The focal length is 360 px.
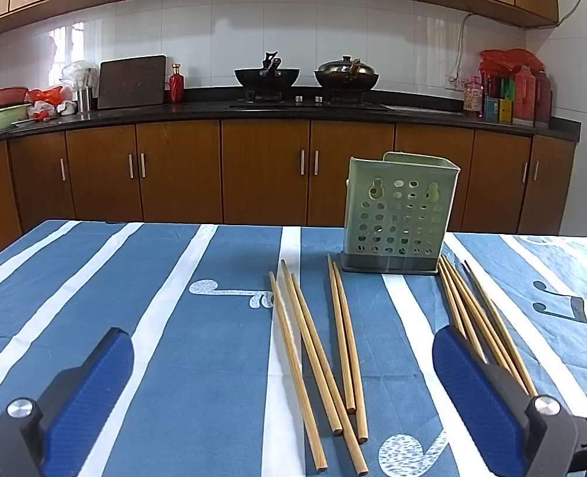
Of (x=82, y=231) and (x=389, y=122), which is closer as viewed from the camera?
(x=82, y=231)

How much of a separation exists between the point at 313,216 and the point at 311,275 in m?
1.189

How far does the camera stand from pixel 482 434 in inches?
3.01

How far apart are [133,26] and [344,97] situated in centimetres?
129.8

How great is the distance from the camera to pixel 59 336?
0.958ft

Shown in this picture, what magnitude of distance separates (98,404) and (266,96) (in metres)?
1.712

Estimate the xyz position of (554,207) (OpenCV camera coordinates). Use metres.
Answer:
(1.488, -0.169, 1.660)

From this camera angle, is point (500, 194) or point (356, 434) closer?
point (356, 434)

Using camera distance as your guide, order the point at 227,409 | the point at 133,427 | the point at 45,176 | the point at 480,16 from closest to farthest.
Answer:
the point at 133,427 < the point at 227,409 < the point at 45,176 < the point at 480,16

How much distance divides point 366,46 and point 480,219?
3.749ft

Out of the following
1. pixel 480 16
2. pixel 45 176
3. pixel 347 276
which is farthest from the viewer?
pixel 480 16

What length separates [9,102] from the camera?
150.6cm

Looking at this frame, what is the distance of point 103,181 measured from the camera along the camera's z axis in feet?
4.843

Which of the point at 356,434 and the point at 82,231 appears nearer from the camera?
the point at 356,434

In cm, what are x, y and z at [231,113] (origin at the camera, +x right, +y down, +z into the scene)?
(-25.3, -51.2, 141.0)

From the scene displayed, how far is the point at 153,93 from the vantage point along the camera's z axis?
178.7 centimetres

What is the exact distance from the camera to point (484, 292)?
0.394m

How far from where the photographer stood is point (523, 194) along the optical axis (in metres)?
1.623

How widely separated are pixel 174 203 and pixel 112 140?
40.5 cm

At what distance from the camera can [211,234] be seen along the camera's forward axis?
1.753ft

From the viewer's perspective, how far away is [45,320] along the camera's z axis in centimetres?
30.9

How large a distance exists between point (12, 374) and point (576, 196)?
7.542 ft

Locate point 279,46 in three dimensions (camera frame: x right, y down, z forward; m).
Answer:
(-0.072, -1.065, 1.806)
